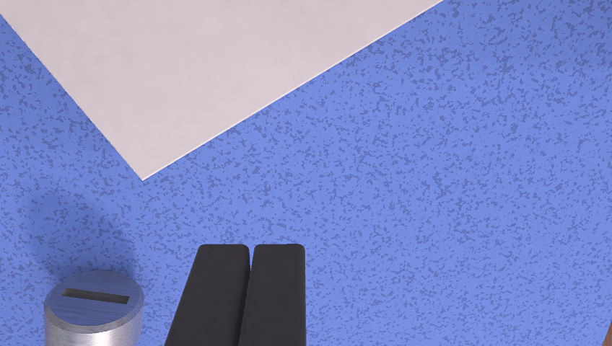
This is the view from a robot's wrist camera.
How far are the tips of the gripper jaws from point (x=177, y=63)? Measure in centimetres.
8.2

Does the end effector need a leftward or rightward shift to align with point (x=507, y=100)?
right

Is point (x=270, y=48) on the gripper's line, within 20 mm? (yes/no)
no

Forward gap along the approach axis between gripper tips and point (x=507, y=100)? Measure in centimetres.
10.1

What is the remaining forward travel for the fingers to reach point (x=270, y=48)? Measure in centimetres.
7.1

